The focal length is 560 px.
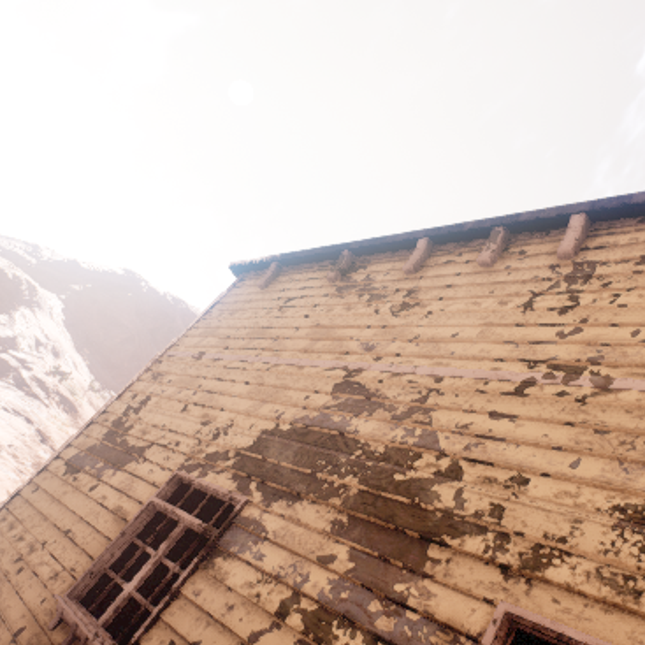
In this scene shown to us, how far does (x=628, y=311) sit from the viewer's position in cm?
418

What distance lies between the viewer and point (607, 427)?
348 cm

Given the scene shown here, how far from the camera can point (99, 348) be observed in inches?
1626

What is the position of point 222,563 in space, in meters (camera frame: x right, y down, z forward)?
(-0.77, 1.92, 4.61)

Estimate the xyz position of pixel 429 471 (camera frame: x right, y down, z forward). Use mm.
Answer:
(804, 1099, 4096)

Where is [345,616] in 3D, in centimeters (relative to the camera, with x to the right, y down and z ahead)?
(16, 184, 355)

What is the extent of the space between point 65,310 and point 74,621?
4007 centimetres

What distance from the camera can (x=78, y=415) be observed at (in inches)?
1065

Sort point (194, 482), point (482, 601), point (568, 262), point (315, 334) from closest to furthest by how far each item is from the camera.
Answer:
point (482, 601) → point (568, 262) → point (194, 482) → point (315, 334)

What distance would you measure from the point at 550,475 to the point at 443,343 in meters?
1.97

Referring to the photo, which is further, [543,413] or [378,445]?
[378,445]

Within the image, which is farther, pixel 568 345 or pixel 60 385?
pixel 60 385

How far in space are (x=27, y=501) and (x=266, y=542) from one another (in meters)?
4.75

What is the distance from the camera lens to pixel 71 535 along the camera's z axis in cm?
636

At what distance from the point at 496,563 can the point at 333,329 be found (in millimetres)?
3873

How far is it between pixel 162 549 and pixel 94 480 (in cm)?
229

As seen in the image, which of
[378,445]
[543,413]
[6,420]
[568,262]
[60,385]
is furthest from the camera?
[60,385]

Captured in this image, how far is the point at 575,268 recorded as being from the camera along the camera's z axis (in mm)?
4988

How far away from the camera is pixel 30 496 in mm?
7824

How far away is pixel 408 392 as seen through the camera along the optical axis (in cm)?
496

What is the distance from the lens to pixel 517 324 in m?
4.81

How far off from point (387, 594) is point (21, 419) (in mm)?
21935
